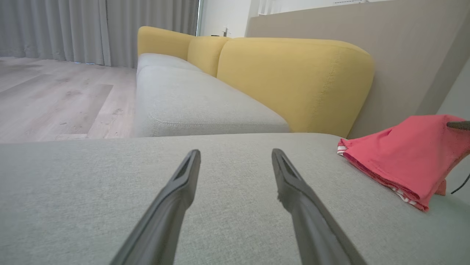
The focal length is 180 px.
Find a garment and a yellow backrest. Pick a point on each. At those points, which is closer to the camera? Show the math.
Garment: pixel (407, 155), depth ≈ 32.1 cm
Yellow backrest: pixel (307, 76), depth ≈ 71.3 cm
Compare the depths: 32.1 < 71.3
Closer: garment
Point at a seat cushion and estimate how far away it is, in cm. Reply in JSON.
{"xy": [188, 105], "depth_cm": 59.5}
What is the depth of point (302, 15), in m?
1.120
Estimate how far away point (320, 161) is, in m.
0.351
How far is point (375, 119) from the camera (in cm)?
77.1
